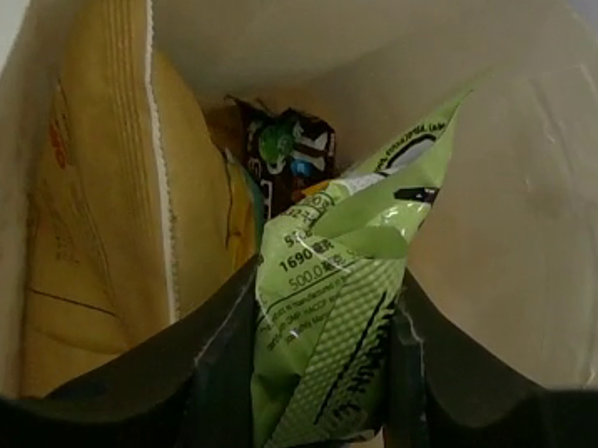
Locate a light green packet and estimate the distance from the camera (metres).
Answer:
[343,288], 0.112 metres

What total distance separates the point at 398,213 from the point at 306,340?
2.8 cm

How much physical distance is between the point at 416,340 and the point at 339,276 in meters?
0.02

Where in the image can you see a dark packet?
(289, 144)

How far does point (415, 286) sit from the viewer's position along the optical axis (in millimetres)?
119

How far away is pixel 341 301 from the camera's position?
0.369 feet

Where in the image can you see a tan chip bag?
(112, 203)

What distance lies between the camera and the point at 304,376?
114 millimetres

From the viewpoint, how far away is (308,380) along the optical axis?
0.377 feet

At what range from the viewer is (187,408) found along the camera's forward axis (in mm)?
72

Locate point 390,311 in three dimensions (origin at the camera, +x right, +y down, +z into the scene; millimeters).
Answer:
(16, 15, 111)

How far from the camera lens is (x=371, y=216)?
0.12 m

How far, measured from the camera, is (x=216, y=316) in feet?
0.34

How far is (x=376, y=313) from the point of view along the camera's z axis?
0.11 metres

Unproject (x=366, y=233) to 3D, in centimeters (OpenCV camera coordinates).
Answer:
(1.2, 0.2, 11.8)
